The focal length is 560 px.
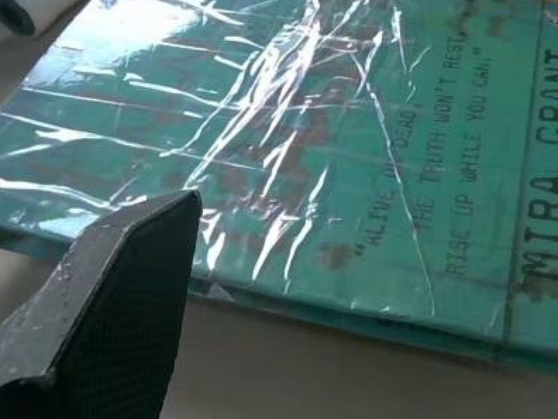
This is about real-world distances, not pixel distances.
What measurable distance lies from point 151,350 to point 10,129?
0.176 meters

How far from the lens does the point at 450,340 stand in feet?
0.538

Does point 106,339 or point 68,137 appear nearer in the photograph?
point 106,339

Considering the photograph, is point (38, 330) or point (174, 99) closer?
point (38, 330)

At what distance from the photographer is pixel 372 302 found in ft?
0.544

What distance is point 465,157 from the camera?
0.627ft

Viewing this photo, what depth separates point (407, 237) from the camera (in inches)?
6.95

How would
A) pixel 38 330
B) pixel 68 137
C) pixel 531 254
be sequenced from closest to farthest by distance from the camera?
pixel 38 330, pixel 531 254, pixel 68 137

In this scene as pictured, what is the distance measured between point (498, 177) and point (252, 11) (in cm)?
13.0

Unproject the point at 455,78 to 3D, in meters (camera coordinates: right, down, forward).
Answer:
(0.070, -0.052, 0.212)

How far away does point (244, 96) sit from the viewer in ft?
0.722

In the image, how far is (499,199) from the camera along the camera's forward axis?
0.588 feet

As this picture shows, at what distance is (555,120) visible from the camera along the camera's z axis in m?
0.193

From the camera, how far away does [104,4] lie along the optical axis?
0.259 m

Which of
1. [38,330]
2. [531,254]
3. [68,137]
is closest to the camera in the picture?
[38,330]

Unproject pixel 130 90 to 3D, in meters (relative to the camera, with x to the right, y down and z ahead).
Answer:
(-0.059, -0.048, 0.228)

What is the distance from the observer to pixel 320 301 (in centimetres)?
16.9

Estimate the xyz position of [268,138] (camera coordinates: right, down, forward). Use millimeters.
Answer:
(-4, -26, 207)

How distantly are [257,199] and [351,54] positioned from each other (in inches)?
3.08

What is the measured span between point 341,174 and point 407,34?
7.7 cm

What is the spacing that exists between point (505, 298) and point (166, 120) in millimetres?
137

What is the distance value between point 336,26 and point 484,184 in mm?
97

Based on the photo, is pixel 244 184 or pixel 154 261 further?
pixel 244 184
